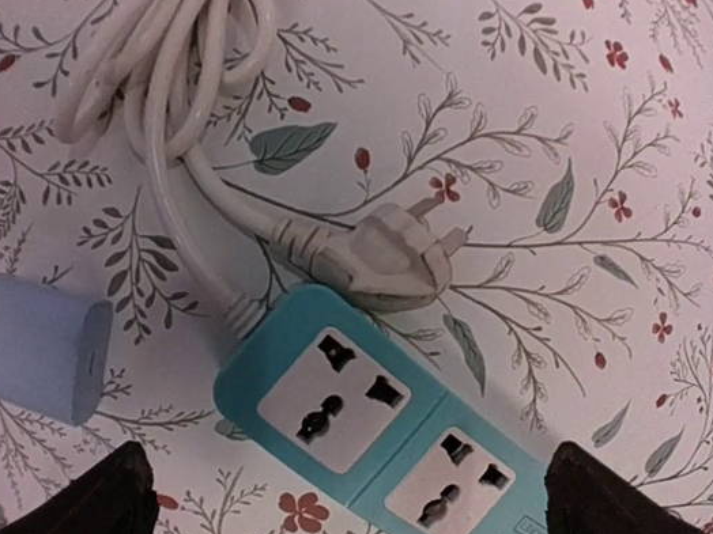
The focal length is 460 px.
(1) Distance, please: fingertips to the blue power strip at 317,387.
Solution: ~0.037 metres
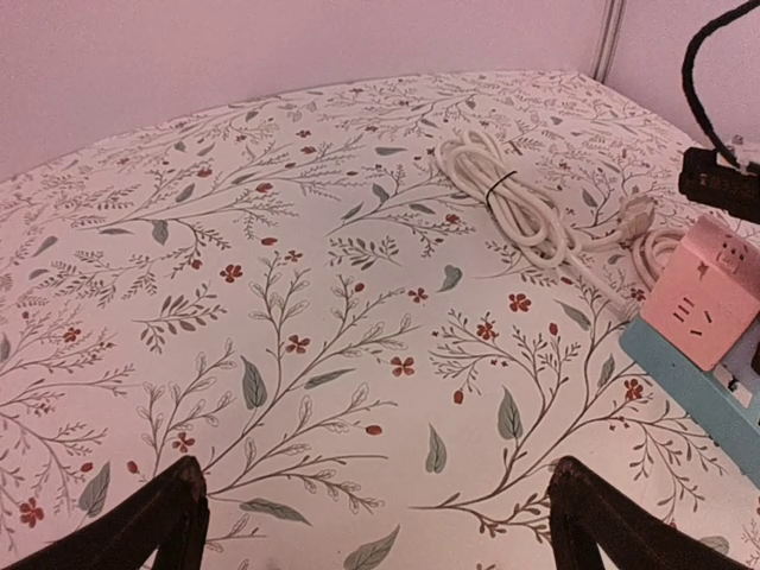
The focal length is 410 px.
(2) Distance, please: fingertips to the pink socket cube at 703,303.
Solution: ~0.195 metres
